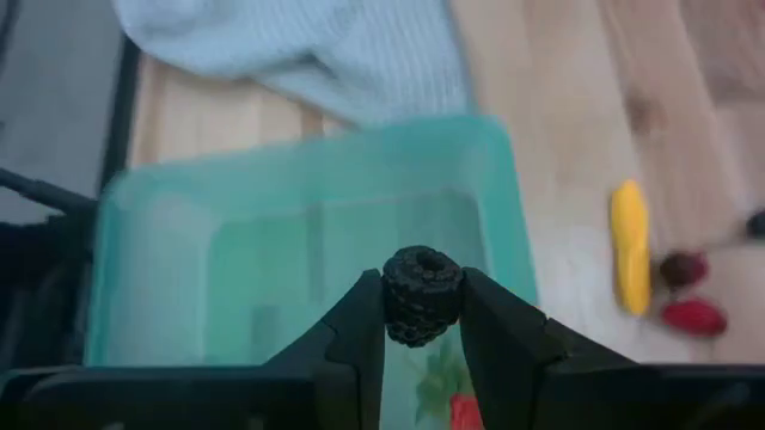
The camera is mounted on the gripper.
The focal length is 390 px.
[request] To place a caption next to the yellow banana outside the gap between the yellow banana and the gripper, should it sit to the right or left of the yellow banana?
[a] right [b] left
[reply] a
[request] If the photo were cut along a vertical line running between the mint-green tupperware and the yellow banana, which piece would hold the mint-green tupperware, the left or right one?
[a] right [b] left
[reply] b
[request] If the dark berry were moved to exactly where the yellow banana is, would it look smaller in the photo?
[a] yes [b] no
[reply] a
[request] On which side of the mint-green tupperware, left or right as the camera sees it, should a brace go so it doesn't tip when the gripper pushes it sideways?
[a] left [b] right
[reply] a
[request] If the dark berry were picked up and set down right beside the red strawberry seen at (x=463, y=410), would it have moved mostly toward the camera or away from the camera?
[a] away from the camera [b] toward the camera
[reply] a
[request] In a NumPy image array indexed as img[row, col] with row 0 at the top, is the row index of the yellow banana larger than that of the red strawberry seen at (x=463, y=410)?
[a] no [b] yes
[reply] a
